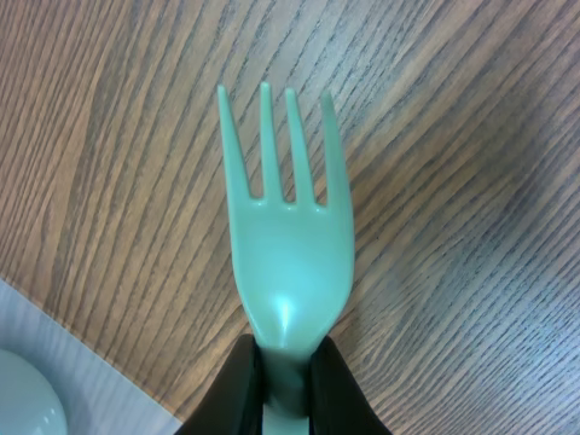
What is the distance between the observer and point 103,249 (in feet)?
0.729

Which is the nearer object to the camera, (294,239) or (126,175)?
(294,239)

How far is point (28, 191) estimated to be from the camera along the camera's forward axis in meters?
0.224

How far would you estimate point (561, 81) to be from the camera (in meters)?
0.153

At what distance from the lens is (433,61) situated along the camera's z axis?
161 mm

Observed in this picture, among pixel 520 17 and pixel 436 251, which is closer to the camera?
pixel 520 17

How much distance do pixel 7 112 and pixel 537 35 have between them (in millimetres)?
261

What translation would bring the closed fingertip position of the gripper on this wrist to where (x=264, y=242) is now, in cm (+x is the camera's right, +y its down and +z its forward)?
(-0.4, -2.9, -1.0)

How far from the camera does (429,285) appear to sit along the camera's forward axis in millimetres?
184

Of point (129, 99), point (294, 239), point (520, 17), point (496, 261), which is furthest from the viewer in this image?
point (129, 99)

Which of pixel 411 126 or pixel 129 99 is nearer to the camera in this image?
pixel 411 126

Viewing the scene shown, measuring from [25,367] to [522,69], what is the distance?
31.7 cm

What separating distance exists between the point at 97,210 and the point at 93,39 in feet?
0.293

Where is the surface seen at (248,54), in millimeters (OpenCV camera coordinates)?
(-19, -74, 178)

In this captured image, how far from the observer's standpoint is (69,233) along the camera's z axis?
225 millimetres

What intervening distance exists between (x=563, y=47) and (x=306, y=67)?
10.0 centimetres

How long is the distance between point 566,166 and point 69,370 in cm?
29.7

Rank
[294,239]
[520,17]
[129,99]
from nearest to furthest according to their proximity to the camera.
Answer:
[294,239] < [520,17] < [129,99]

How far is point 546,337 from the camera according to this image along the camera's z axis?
17.8 centimetres

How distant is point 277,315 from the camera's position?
82mm

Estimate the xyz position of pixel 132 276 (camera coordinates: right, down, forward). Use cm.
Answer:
(-9.0, 3.3, 22.2)

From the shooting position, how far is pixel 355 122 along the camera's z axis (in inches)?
6.85

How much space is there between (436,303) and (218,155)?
0.127m

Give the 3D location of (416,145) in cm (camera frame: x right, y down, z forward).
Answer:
(5.5, -3.1, 17.1)

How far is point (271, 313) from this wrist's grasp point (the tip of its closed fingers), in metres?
0.019

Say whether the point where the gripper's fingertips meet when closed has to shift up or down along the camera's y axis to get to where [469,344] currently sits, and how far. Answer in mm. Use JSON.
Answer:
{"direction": "down", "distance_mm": 26}

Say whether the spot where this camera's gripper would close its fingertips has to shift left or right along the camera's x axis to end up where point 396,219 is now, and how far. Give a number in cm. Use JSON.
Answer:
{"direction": "right", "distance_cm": 5.1}
